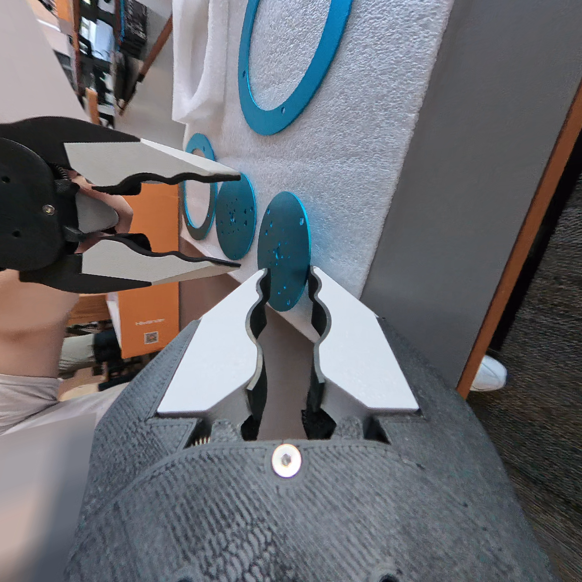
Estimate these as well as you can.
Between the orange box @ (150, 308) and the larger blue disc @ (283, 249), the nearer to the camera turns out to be the larger blue disc.
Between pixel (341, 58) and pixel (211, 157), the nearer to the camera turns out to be pixel (341, 58).
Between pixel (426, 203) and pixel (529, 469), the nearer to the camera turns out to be pixel (426, 203).
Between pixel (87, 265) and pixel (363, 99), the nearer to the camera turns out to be pixel (363, 99).
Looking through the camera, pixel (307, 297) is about 16 centimeters away.
